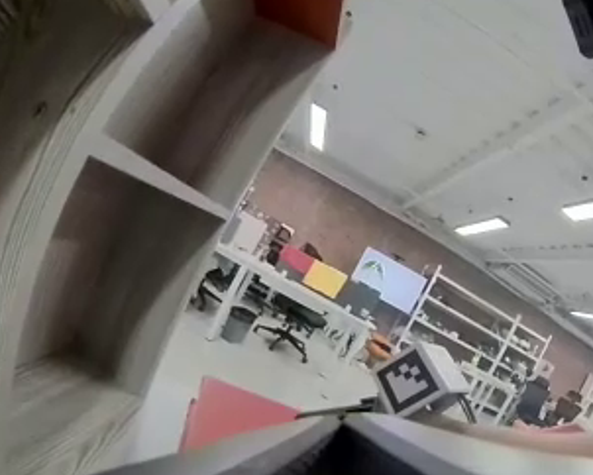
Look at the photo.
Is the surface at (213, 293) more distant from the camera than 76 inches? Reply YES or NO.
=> YES
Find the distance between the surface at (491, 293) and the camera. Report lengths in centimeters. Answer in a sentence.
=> The z-distance from the camera to the surface at (491, 293) is 431.2 centimeters.
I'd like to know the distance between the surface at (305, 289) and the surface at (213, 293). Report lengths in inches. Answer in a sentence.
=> The segment joining the surface at (305, 289) and the surface at (213, 293) has a length of 50.1 inches.
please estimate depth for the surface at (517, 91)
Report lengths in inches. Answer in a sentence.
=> The distance from the camera to the surface at (517, 91) is 71.1 inches.
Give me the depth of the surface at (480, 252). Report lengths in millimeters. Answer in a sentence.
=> The surface at (480, 252) lies at roughly 4424 millimeters from the camera.
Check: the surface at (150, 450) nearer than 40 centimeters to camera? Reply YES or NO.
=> NO
